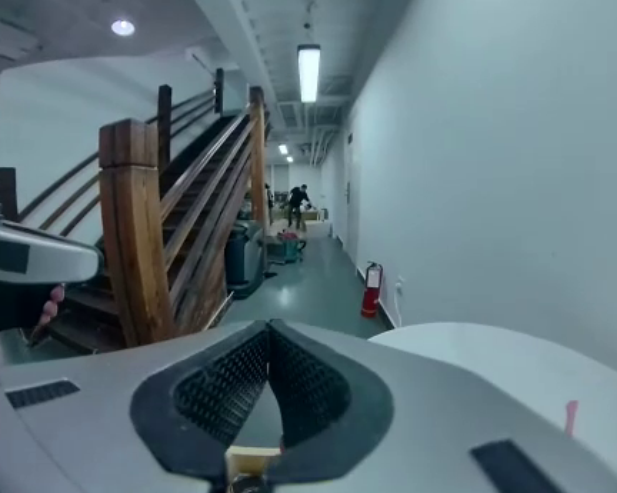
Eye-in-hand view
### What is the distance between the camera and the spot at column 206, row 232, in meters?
1.26

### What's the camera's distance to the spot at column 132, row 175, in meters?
0.52

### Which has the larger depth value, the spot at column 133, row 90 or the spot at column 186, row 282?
spot at column 133, row 90

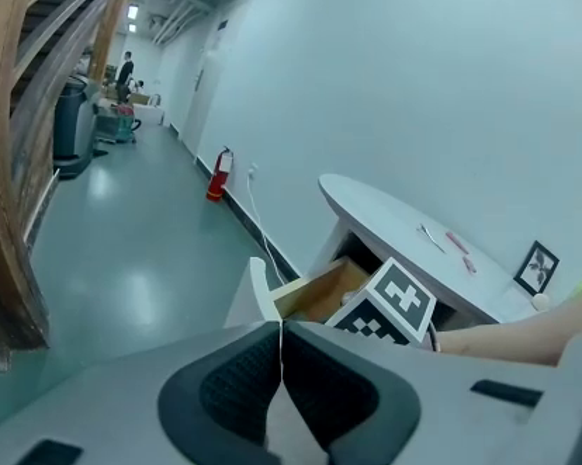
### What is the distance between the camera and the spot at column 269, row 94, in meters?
1.42

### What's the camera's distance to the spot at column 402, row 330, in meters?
0.15

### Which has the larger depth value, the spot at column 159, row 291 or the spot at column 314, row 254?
spot at column 314, row 254

